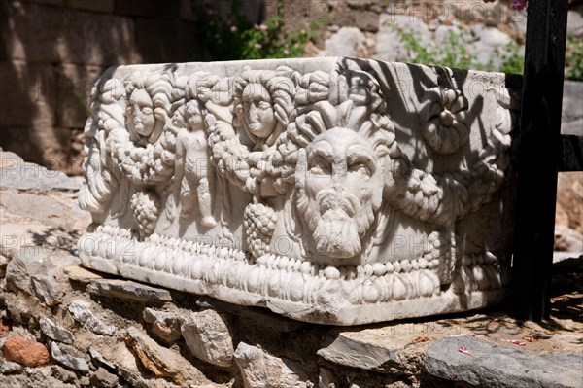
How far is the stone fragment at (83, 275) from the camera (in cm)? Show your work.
Endpoints: (67, 267), (101, 278)
Real size ≈ 17.9 cm
Size in the image = √((101 - 67)² + (278 - 267)²) = 36 px
Focal length ≈ 830 px
Depth = focal length · real size / size in the image = 830 · 17.9 / 36 = 412.7 cm
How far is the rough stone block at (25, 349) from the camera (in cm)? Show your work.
Endpoints: (3, 344), (49, 359)
Real size ≈ 25.4 cm
Size in the image = √((49 - 3)² + (359 - 344)²) = 48 px
Depth = focal length · real size / size in the image = 830 · 25.4 / 48 = 439.2 cm
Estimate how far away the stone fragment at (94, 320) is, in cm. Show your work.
Endpoints: (70, 302), (115, 333)
Real size ≈ 26.2 cm
Size in the image = √((115 - 70)² + (333 - 302)²) = 55 px
Depth = focal length · real size / size in the image = 830 · 26.2 / 55 = 395.4 cm
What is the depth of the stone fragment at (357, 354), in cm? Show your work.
Endpoints: (316, 352), (402, 366)
Real size ≈ 30.3 cm
Size in the image = √((402 - 316)² + (366 - 352)²) = 87 px
Depth = focal length · real size / size in the image = 830 · 30.3 / 87 = 289.1 cm
